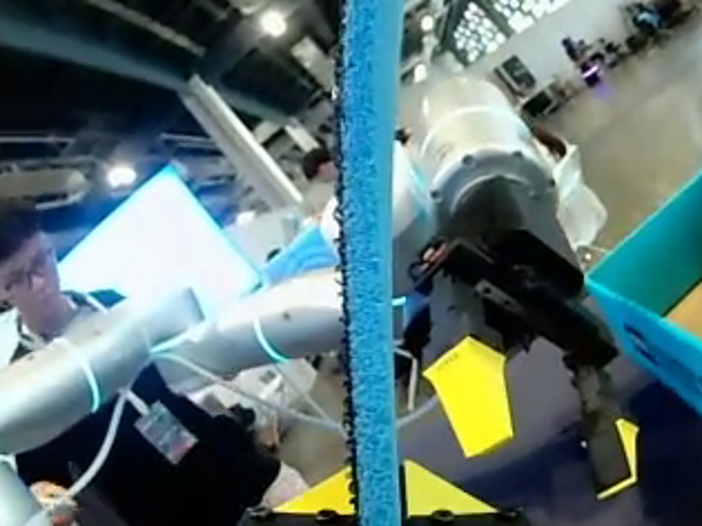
Between the spot at (250,159) and the spot at (680,353), the one that lies farther from the camera is the spot at (250,159).
In this image, the depth of the spot at (567,27) is roughly 6.42m.
The camera sees the spot at (384,255) at a depth of 0.06m.
The estimated depth of the spot at (522,16) from the camera is 6.75m.
The camera depth at the spot at (172,232) is 1.83m.
Measured point to point, the spot at (680,353) and the spot at (522,16) are 8.09m apart.
